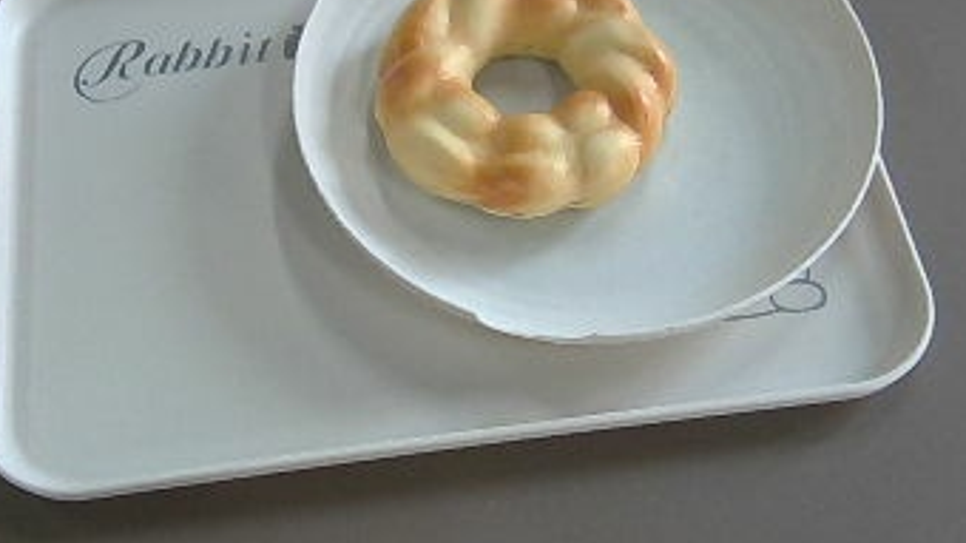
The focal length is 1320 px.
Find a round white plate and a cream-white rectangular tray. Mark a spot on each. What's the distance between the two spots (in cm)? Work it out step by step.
Round white plate: at (751, 186), depth ~ 45.5 cm
Cream-white rectangular tray: at (183, 328), depth ~ 43.8 cm
Offset across the image ~ 19.9 cm
Depth offset = 45.5 - 43.8 = 1.7 cm
Distance = sqrt(offset across the image**2 + depth offset**2) = sqrt(19.9**2 + 1.7**2) = 20.0 cm
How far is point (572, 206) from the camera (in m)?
0.443
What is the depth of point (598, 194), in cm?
43.6
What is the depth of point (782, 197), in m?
0.449
